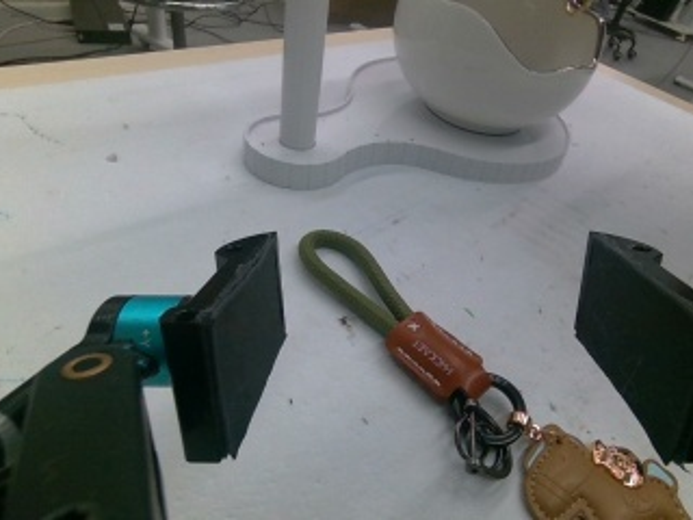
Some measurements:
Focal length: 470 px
### What's the depth of the spot at (x=613, y=89) in this frame? Roughly is fine.
48 centimetres

### Check whether the distance from the camera to the spot at (x=304, y=397) is below 23 centimetres. True or false?
true

### depth from camera for the spot at (x=497, y=261)
Roughly is fine.
24 centimetres

### The spot at (x=369, y=96) — depth? Roughly is fine.
33 centimetres

### From this vantage point, how far off is the spot at (x=538, y=436)? Roughly is fine.
16 centimetres

